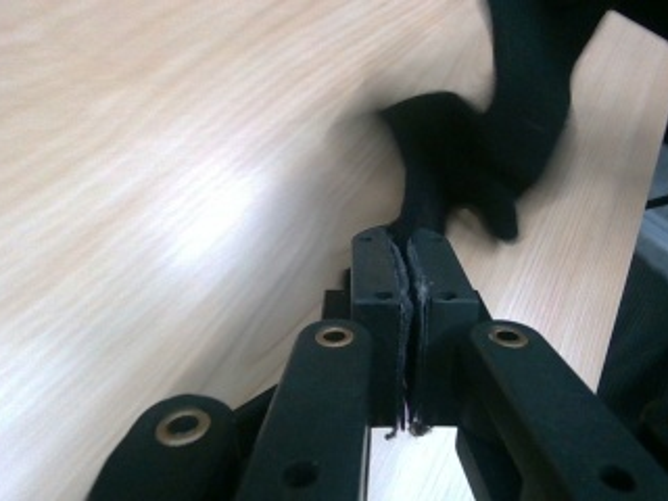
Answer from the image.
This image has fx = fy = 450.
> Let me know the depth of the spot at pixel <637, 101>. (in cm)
31.8 cm
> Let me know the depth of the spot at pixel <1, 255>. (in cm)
16.9 cm
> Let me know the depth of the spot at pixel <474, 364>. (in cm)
7.2 cm
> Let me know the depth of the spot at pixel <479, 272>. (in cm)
20.8 cm
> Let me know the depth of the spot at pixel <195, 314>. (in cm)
17.2 cm
